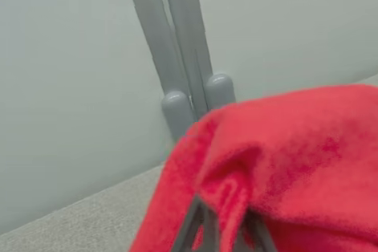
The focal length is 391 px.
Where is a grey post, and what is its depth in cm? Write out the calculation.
Location: (172, 24)
Edge pixels: (139, 22), (200, 4)
Size in pixels = √((200 - 139)² + (22 - 4)²) = 64 px
Real size ≈ 7.5 cm
Depth = focal length · real size / size in pixels = 391 · 7.5 / 64 = 45.8 cm
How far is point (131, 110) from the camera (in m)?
0.529
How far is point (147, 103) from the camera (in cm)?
53.1
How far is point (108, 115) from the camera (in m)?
0.523
